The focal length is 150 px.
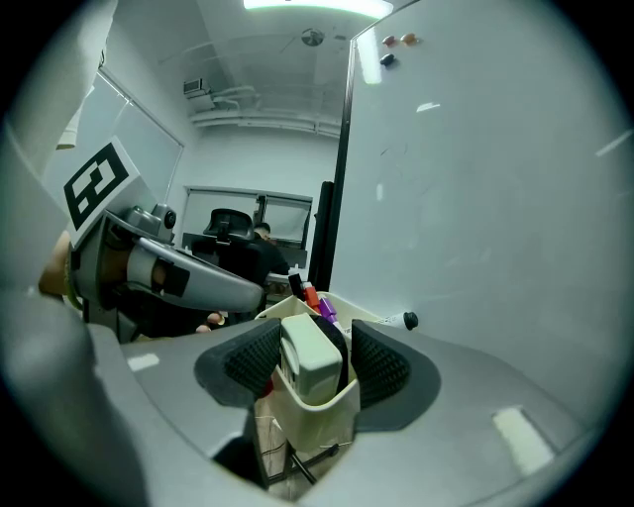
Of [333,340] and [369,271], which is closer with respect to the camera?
[333,340]

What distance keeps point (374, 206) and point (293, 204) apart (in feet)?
7.368

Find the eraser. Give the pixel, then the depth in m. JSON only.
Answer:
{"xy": [307, 352], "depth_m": 0.073}

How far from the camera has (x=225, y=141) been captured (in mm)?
1928

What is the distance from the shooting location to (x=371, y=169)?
0.167m

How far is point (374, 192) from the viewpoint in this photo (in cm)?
16.1

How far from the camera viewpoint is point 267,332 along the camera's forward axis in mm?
76

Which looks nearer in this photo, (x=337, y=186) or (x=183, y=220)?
(x=337, y=186)

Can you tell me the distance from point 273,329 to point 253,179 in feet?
7.968

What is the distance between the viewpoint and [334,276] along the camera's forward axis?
0.655 ft

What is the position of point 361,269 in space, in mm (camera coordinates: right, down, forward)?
(48, 24, 165)

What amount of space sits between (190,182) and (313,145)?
212.6 cm

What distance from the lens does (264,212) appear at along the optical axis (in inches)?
88.80

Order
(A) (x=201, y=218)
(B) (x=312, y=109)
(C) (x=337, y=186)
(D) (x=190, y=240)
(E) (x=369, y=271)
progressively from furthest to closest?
(A) (x=201, y=218) → (D) (x=190, y=240) → (B) (x=312, y=109) → (C) (x=337, y=186) → (E) (x=369, y=271)

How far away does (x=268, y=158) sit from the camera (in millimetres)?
2017

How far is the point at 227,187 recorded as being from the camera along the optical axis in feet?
6.582

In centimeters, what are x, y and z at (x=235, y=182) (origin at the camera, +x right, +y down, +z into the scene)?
(-127.4, -100.7, 202.0)

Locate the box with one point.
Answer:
(320,417)

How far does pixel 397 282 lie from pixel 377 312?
0.037 m
